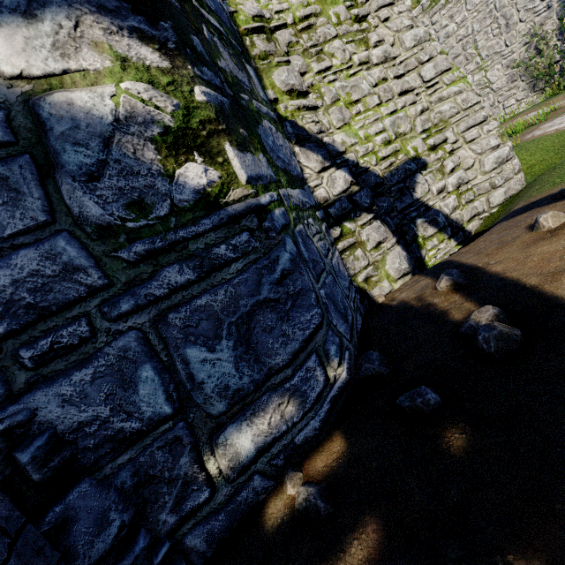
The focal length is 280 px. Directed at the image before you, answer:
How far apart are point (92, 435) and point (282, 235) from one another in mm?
1795

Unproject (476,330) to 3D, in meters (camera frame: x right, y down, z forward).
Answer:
(1.51, 0.37, 2.20)

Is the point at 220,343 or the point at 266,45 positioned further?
the point at 266,45

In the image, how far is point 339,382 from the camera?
2.41 metres

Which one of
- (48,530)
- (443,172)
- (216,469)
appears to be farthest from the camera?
(443,172)

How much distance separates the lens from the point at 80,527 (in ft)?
4.74

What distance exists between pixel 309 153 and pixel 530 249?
3399mm

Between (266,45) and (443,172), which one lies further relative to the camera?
(443,172)

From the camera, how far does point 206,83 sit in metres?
2.10

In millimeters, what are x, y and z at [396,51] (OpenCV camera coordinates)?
(2406, -4858, 5945)

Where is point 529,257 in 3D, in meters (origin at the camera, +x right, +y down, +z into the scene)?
(2.54, -0.26, 2.91)

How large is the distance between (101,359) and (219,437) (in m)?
0.87

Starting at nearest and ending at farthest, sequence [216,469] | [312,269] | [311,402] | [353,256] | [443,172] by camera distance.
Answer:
[216,469] → [311,402] → [312,269] → [353,256] → [443,172]

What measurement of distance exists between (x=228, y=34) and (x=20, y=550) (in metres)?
4.49

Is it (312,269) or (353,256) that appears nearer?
(312,269)

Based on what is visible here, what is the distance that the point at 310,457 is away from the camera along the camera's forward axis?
2.05 m

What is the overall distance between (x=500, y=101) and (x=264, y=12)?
19.2m

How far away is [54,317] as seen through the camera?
1.47m

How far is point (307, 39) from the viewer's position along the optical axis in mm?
5371

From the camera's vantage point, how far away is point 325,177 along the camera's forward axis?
4.89 metres

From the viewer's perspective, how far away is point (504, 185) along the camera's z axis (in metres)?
6.14

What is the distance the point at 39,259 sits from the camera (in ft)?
4.73

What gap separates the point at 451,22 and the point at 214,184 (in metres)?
24.1
